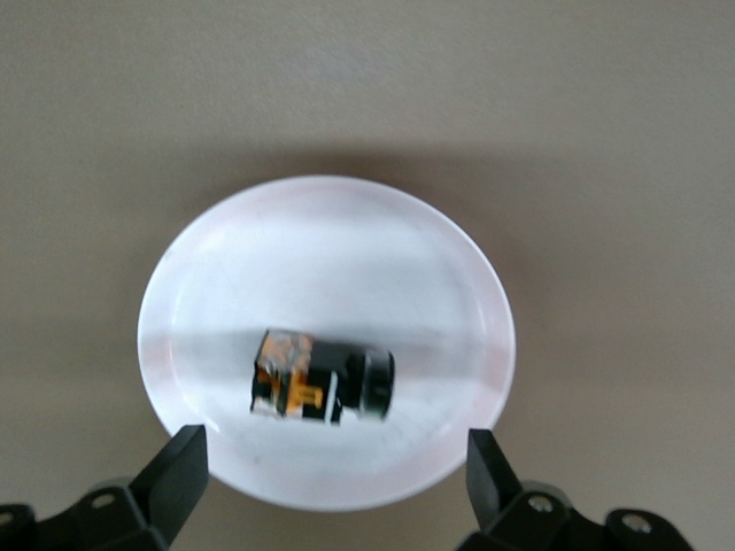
- distance from the orange switch @ (320, 375) to the pink plate @ (333, 229): 0.070 metres
- the orange switch @ (320, 375) actual length: 0.066 metres
- width of the pink plate @ (333, 229) in scene: 0.183 metres
- the orange switch @ (320, 375) width across: 0.039 metres
